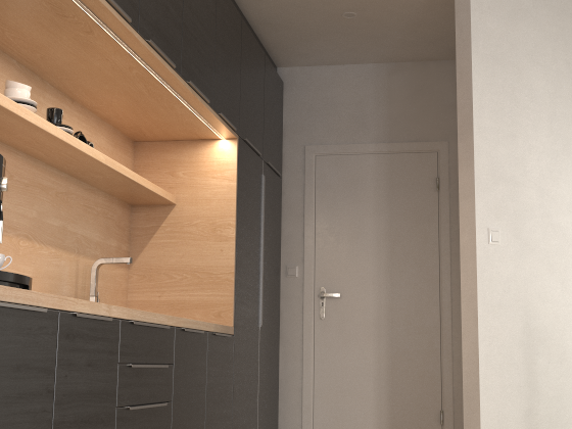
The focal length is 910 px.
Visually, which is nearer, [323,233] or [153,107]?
[153,107]

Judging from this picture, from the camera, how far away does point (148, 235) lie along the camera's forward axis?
16.4 ft

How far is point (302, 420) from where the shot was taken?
5.88 meters

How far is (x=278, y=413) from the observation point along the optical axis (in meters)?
5.92

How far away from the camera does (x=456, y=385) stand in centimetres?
574

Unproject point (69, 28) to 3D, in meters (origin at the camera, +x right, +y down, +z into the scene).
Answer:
(-0.80, -0.69, 3.40)

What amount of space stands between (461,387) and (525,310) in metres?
1.46

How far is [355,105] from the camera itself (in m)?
6.17

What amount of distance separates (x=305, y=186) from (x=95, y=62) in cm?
256

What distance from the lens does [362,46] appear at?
19.3 feet

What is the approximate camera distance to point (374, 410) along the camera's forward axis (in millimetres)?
5812

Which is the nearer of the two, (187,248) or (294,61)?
(187,248)

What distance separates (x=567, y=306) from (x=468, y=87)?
124 cm

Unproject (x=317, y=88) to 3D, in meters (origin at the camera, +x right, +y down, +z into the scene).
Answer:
(0.22, -0.87, 6.25)

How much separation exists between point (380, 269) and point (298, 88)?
4.54ft

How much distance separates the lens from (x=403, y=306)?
232 inches

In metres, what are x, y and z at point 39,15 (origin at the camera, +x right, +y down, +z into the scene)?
(-0.88, -0.71, 3.29)

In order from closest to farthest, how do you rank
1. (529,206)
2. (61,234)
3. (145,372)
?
1. (145,372)
2. (61,234)
3. (529,206)

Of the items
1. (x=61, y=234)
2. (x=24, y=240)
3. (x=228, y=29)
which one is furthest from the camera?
(x=228, y=29)

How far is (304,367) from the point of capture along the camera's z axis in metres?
5.94

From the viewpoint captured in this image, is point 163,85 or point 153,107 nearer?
point 163,85

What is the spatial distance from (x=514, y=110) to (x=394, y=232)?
1.62m

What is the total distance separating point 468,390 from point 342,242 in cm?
197
